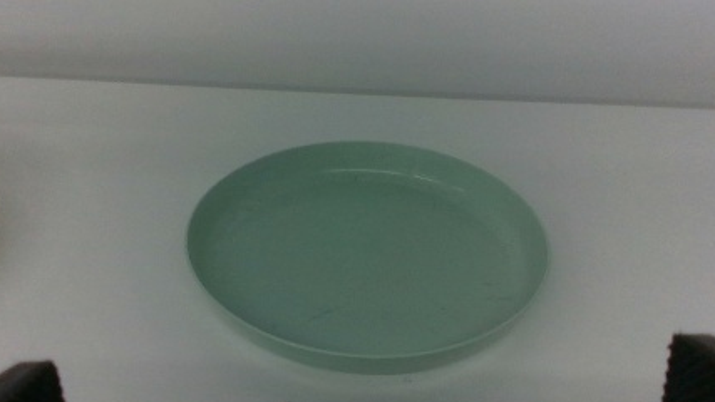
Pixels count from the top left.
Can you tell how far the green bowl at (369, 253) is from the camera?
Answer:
About 41.4 centimetres
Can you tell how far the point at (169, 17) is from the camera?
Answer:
About 60.3 centimetres
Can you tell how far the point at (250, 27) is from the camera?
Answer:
About 60.7 centimetres
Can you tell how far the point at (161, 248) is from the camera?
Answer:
About 40.7 centimetres
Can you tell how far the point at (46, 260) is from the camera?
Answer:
About 39.0 centimetres
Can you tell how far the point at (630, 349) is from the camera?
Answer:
About 36.8 centimetres
